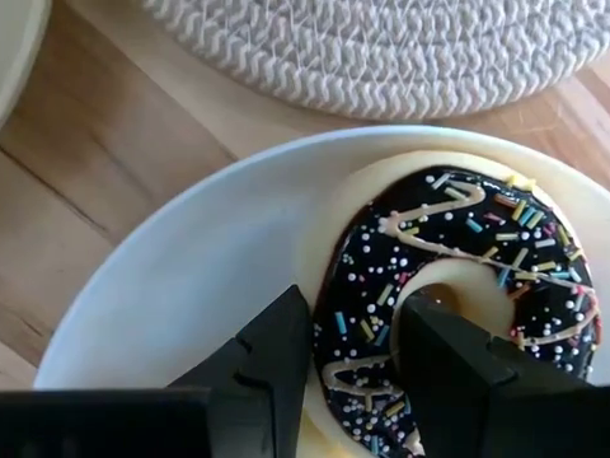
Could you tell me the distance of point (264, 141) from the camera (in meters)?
0.120

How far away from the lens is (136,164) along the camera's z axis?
4.75 inches

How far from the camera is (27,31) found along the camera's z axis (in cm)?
9.1

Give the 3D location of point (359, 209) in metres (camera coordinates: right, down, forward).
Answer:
(0.012, -0.004, 0.088)

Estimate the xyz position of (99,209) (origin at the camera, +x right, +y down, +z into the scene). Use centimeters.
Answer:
(-6.0, -0.6, 12.2)

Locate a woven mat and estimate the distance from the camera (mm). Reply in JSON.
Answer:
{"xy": [411, 52], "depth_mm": 114}

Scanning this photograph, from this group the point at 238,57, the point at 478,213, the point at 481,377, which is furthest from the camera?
the point at 238,57

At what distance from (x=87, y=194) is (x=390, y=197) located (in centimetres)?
8.9

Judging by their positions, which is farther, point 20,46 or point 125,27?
point 125,27

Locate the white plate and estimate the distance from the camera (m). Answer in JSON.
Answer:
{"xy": [183, 293], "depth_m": 0.110}

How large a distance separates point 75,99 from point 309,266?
0.278 ft

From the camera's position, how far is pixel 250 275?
112 mm

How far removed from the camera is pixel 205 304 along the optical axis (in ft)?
0.367

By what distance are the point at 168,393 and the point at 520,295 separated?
0.084 m

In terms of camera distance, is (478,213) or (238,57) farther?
(238,57)

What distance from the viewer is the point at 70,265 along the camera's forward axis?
0.123m

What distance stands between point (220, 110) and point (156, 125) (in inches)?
0.74

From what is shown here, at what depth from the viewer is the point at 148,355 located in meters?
0.112

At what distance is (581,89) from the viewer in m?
0.122

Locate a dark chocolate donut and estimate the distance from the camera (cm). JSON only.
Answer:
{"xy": [474, 293], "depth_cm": 9.5}
